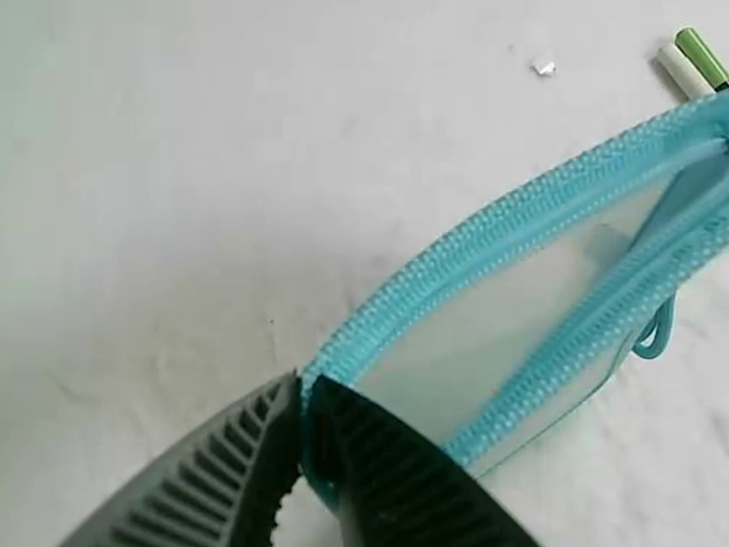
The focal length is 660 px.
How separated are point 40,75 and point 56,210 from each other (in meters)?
0.08

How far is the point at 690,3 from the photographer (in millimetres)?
369

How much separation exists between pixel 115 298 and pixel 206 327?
0.159 feet

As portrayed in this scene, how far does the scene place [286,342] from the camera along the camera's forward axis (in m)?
0.32

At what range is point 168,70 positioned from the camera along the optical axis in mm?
360

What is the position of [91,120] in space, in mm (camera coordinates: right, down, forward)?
(-149, -83, 351)

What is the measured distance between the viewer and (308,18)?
36.9 cm

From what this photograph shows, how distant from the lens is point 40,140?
34.8 cm

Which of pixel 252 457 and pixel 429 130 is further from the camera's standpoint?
pixel 429 130

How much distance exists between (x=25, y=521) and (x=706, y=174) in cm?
30.0

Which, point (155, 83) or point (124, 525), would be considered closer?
point (124, 525)

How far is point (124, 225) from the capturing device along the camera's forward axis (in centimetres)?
33.3

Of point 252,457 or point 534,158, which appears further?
point 534,158

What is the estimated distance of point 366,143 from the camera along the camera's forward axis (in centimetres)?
34.7

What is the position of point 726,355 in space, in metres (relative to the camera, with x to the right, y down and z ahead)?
(0.161, 0.036, 0.303)

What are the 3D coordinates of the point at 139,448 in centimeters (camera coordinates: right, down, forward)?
(-10.4, 8.1, 30.2)

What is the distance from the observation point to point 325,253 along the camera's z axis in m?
0.33

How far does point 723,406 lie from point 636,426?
0.128 ft

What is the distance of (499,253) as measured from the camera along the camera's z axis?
147 millimetres

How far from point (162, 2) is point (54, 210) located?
13.7cm

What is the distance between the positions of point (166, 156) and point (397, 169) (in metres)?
0.12
